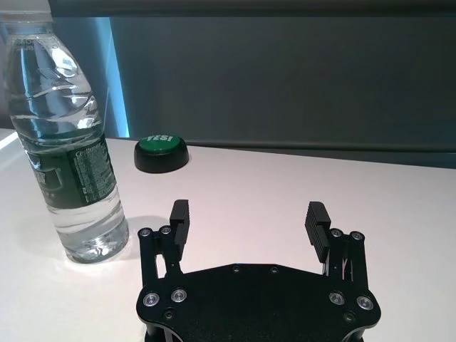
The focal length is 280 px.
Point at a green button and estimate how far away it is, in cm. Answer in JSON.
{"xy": [157, 144], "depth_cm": 43.3}
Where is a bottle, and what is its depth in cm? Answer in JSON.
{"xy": [53, 108], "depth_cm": 20.1}
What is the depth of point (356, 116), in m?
0.979
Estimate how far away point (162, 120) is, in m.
1.043
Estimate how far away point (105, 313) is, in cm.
22.9
